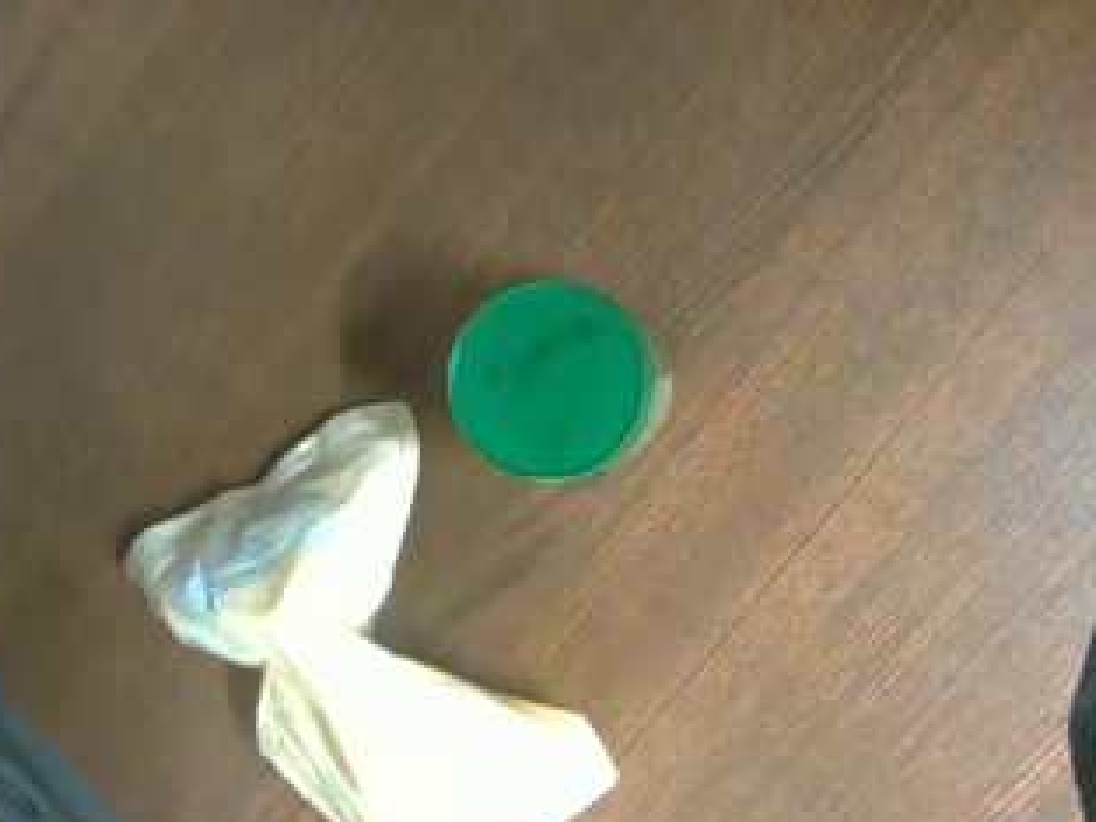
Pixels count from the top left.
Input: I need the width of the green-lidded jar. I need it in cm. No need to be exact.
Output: About 7 cm, judging by the image.
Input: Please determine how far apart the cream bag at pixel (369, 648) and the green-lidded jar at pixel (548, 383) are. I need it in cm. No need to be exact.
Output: It comes to 12 cm.
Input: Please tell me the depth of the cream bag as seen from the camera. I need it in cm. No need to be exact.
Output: Its depth is about 40 cm.
